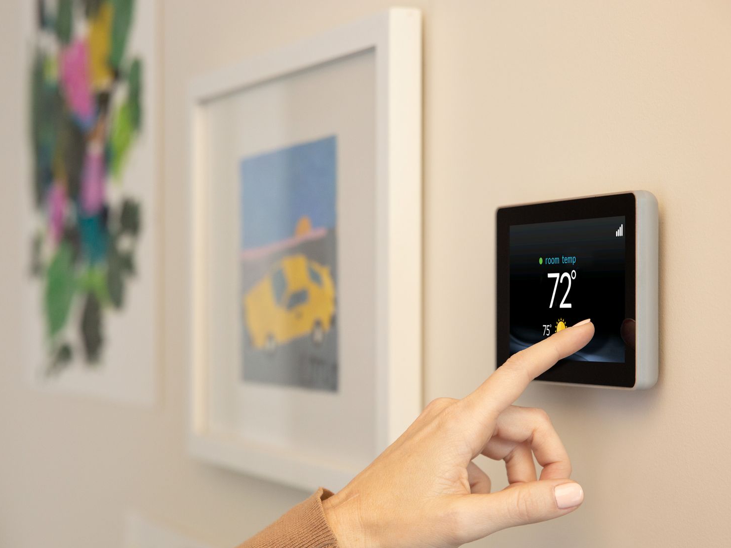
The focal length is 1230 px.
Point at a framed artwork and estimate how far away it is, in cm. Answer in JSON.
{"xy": [307, 253], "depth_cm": 105.0}
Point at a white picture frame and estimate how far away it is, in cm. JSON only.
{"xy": [386, 260], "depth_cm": 94.0}
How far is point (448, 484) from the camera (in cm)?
79.5
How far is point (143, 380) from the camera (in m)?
1.307
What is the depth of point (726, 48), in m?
0.773
